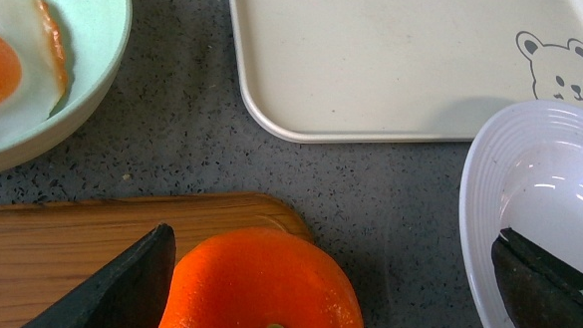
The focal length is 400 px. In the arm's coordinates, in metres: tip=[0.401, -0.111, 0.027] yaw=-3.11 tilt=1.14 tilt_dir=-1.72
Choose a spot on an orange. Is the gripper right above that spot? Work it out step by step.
Orange: at (262, 313)
Where the gripper would land: (292, 268)
Offset right in the picture ≈ -0.008 m
Offset up in the picture ≈ -0.014 m
Picture right, in the arm's axes = (cos(yaw), sin(yaw)) = (cos(-3.11), sin(-3.11)) = (-1.000, -0.032)
Picture up, in the arm's axes = (-sin(yaw), cos(yaw)) = (0.032, -1.000)
Move = offset right · picture right + offset up · picture up = -0.008 · (-1.000, -0.032) + (-0.014) · (0.032, -1.000) = (0.008, 0.014) m
Target = tip + move = (0.401, -0.111) + (0.008, 0.014) = (0.409, -0.097) m
Distance to move = √(0.008² + 0.014²) = 0.016 m
Lined up (within 0.02 m)? 0.016 < 0.02, so yes
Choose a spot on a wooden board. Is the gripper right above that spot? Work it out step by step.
Wooden board: at (39, 249)
Where the gripper would land: (292, 268)
Offset right in the picture ≈ -0.079 m
Offset up in the picture ≈ 0.011 m
Picture right, in the arm's axes = (cos(yaw), sin(yaw)) = (cos(-3.11), sin(-3.11)) = (-1.000, -0.032)
Picture up, in the arm's axes = (-sin(yaw), cos(yaw)) = (0.032, -1.000)
Move = offset right · picture right + offset up · picture up = -0.079 · (-1.000, -0.032) + 0.011 · (0.032, -1.000) = (0.079, -0.008) m
Target = tip + move = (0.401, -0.111) + (0.079, -0.008) = (0.480, -0.119) m
Distance to move = √(0.079² + (-0.008)²) = 0.079 m
Lined up (within 0.02 m)? 0.079 ≥ 0.02, so no
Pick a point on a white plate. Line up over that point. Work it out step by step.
White plate: at (539, 171)
Where the gripper would land: (292, 268)
Offset right in the picture ≈ 0.185 m
Offset up in the picture ≈ 0.095 m
Picture right, in the arm's axes = (cos(yaw), sin(yaw)) = (cos(-3.11), sin(-3.11)) = (-1.000, -0.032)
Picture up, in the arm's axes = (-sin(yaw), cos(yaw)) = (0.032, -1.000)
Move = offset right · picture right + offset up · picture up = 0.185 · (-1.000, -0.032) + 0.095 · (0.032, -1.000) = (-0.182, -0.101) m
Target = tip + move = (0.401, -0.111) + (-0.182, -0.101) = (0.219, -0.212) m
Distance to move = √((-0.182)² + (-0.101)²) = 0.208 m
Lined up to begin with (within 0.02 m)? 0.208 ≥ 0.02, so no
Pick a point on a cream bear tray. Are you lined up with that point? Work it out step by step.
Cream bear tray: at (389, 25)
Where the gripper would land: (292, 268)
Offset right in the picture ≈ 0.086 m
Offset up in the picture ≈ 0.197 m
Picture right, in the arm's axes = (cos(yaw), sin(yaw)) = (cos(-3.11), sin(-3.11)) = (-1.000, -0.032)
Picture up, in the arm's axes = (-sin(yaw), cos(yaw)) = (0.032, -1.000)
Move = offset right · picture right + offset up · picture up = 0.086 · (-1.000, -0.032) + 0.197 · (0.032, -1.000) = (-0.080, -0.200) m
Target = tip + move = (0.401, -0.111) + (-0.080, -0.200) = (0.321, -0.311) m
Distance to move = √((-0.080)² + (-0.200)²) = 0.215 m
Lined up (within 0.02 m)? 0.215 ≥ 0.02, so no
